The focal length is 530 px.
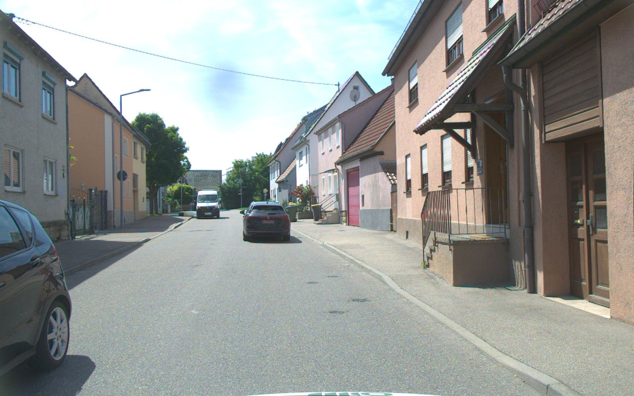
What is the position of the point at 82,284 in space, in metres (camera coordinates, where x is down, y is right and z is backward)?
(0.93, -2.60, -5.78)

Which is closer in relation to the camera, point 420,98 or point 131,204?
point 420,98

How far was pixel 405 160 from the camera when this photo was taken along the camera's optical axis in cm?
1864

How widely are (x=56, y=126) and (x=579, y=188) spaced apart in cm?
1926

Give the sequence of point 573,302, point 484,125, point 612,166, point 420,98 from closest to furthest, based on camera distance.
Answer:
point 612,166, point 573,302, point 484,125, point 420,98

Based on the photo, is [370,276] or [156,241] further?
[156,241]

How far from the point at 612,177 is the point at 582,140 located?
1444 mm

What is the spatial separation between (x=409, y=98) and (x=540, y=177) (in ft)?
32.9

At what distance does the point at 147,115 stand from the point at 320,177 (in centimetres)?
2495

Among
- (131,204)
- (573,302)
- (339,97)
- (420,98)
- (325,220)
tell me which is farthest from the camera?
(339,97)

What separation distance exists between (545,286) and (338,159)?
2408 centimetres

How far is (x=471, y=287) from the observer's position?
338 inches

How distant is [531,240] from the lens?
26.5 feet

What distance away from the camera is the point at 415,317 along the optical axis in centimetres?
671

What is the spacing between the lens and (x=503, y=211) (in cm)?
980

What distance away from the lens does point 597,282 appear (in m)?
7.29

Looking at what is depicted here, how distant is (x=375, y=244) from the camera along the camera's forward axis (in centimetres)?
1636

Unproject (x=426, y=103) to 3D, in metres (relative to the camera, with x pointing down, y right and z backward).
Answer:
(-2.50, 2.99, -15.36)

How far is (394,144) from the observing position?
79.5ft

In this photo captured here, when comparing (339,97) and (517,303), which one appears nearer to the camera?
(517,303)

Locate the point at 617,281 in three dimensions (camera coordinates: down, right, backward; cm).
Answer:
(96, 342, -617)

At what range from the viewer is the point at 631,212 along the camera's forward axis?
19.3ft

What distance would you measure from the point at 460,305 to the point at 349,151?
2239 cm
